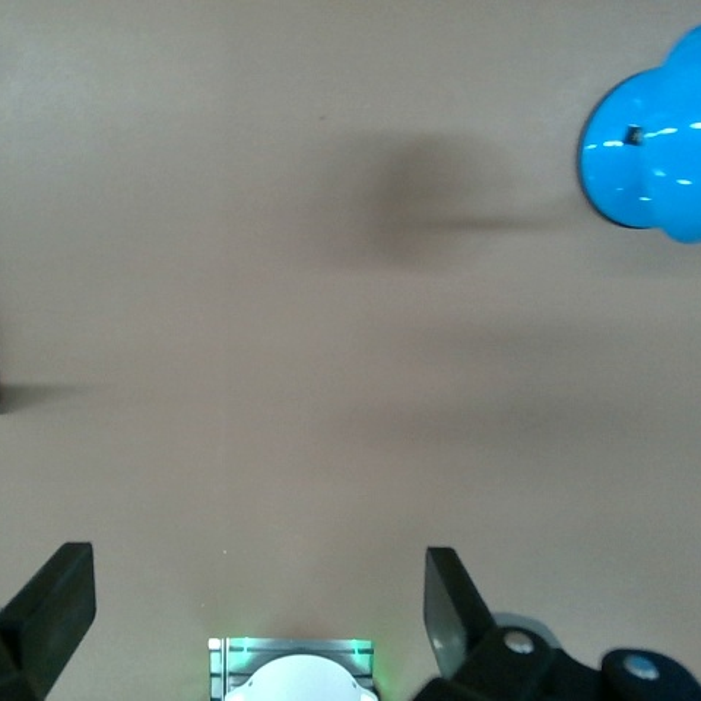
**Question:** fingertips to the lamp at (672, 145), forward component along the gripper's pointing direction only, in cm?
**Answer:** Approx. 15.7 centimetres.

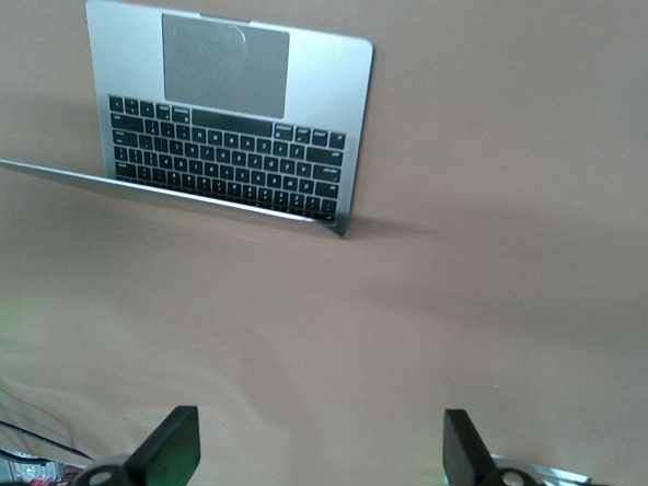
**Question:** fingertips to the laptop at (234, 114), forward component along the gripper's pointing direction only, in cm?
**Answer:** Approx. 32.1 centimetres.

